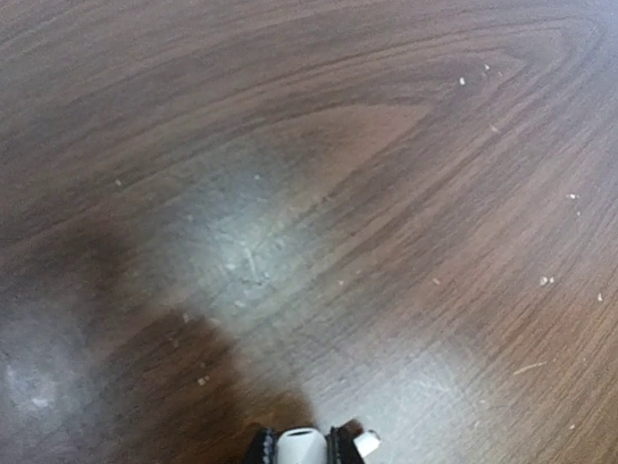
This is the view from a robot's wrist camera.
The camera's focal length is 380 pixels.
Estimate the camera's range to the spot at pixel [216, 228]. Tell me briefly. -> It's about 4.3 inches away.
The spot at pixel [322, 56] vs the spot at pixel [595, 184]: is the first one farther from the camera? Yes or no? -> no
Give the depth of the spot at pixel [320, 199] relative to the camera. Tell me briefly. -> The camera is 4.7 inches from the spot at pixel [320, 199].
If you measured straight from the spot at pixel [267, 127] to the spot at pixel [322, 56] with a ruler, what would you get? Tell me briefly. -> Straight line: 1.5 inches.
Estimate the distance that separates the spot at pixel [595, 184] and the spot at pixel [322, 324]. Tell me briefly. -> ~6.4 inches
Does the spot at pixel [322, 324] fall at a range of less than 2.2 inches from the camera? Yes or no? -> no
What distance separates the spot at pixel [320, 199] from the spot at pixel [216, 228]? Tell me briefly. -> I get 1.3 inches.
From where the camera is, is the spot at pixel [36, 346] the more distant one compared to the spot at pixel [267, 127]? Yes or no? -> no
